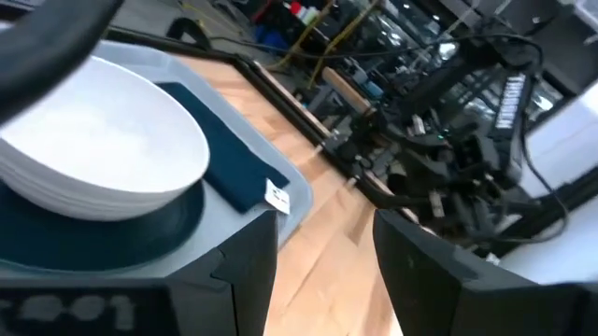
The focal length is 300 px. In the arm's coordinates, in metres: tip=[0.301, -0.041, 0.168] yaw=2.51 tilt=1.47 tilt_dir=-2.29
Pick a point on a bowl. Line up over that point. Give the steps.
Bowl: at (94, 150)
Going straight down, the gripper lands: below the image
Error right in the image ~ -0.120 m
Error up in the image ~ 0.155 m
Image right, in the arm's axes = (cos(yaw), sin(yaw)) = (cos(2.51), sin(2.51)) = (-0.807, 0.590)
Image up, in the arm's axes = (-sin(yaw), cos(yaw)) = (-0.590, -0.807)
Move = error right * image right + error up * image up = -0.120 * (-0.807, 0.590) + 0.155 * (-0.590, -0.807) = (0.005, -0.196) m
Target = tip + move = (0.301, -0.041) + (0.005, -0.196) = (0.306, -0.237) m
Distance to move = sqrt(0.005**2 + (-0.196)**2) = 0.196 m
Lined up already (within 0.02 m)? 0.196 >= 0.02, so no
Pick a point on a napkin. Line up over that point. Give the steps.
Napkin: at (225, 162)
Going straight down, the gripper lands: below the image
Error right in the image ~ -0.013 m
Error up in the image ~ 0.273 m
Image right, in the arm's axes = (cos(yaw), sin(yaw)) = (cos(2.51), sin(2.51)) = (-0.807, 0.590)
Image up, in the arm's axes = (-sin(yaw), cos(yaw)) = (-0.590, -0.807)
Move = error right * image right + error up * image up = -0.013 * (-0.807, 0.590) + 0.273 * (-0.590, -0.807) = (-0.151, -0.228) m
Target = tip + move = (0.301, -0.041) + (-0.151, -0.228) = (0.150, -0.269) m
Distance to move = sqrt((-0.151)**2 + (-0.228)**2) = 0.273 m
Lined up already (within 0.02 m)? 0.273 >= 0.02, so no
